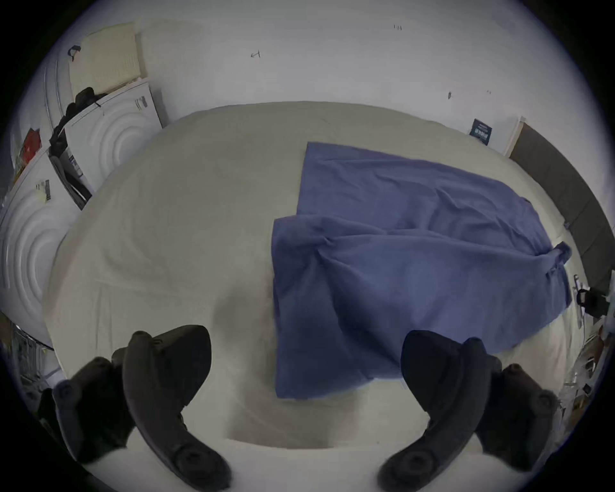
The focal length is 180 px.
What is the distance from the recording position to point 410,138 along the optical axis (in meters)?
0.380

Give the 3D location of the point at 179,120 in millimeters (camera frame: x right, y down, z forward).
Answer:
(-646, -635, 615)

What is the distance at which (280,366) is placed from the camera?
0.376 ft

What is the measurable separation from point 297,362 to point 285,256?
0.305 ft

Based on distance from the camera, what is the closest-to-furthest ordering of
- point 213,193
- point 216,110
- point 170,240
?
point 170,240, point 213,193, point 216,110

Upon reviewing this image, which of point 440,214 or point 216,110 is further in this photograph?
point 216,110

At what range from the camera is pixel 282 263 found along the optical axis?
0.164 meters

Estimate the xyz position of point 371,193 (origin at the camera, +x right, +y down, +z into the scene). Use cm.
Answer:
(8.4, -7.0, 22.4)

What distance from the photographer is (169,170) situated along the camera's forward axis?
0.294 meters

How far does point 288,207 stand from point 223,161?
190mm

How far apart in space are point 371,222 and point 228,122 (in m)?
0.558

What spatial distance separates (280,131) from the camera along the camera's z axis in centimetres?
36.6

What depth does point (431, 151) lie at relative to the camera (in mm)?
343

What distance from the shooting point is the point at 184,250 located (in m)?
0.177

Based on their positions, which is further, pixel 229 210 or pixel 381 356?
pixel 229 210

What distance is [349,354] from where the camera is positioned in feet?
0.389

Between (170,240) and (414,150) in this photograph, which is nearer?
(170,240)

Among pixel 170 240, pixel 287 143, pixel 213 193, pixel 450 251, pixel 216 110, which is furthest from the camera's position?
pixel 216 110

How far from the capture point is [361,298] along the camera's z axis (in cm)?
13.7

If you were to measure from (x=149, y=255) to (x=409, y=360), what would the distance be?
279 millimetres

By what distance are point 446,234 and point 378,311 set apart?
0.145 metres

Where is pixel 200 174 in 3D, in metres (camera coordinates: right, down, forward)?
(-0.189, -0.128, 0.268)

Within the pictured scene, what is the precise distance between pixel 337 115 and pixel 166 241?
0.553 meters
